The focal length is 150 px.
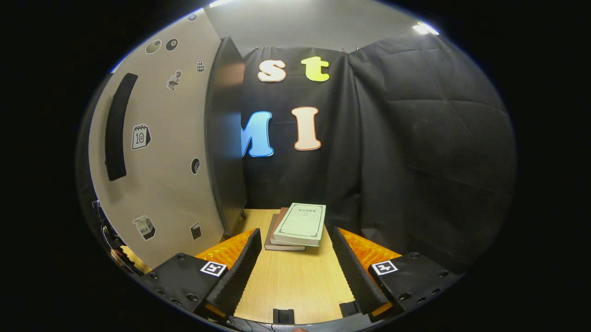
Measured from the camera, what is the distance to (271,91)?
0.777 m

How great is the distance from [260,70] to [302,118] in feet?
1.632

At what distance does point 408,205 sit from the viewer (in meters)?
0.537

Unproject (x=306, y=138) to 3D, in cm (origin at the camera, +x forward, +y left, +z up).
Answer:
(84.1, -5.7, 20.9)

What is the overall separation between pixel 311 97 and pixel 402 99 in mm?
534

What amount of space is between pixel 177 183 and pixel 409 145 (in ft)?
2.750

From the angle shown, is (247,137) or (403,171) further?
(247,137)

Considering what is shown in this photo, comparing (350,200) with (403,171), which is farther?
(350,200)

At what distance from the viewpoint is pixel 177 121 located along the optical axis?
0.222 m

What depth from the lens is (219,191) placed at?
410 mm

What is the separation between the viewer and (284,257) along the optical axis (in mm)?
451

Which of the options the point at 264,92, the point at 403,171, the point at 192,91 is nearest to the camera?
the point at 192,91

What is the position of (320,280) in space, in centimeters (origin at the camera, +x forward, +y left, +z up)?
(33.7, -7.7, -40.1)

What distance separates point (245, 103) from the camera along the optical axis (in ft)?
2.513

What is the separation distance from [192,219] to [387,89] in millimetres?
989

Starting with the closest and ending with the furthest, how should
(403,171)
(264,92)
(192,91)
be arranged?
1. (192,91)
2. (403,171)
3. (264,92)

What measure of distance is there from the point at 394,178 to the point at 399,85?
0.547 m

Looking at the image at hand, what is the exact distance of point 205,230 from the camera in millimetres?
327

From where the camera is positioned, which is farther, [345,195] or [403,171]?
[345,195]

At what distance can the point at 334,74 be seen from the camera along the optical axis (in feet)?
2.577

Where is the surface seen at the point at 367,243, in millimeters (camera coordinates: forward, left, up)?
(99, -59, -71)

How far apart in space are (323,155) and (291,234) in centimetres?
56.4

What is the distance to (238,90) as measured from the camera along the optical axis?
0.556 meters
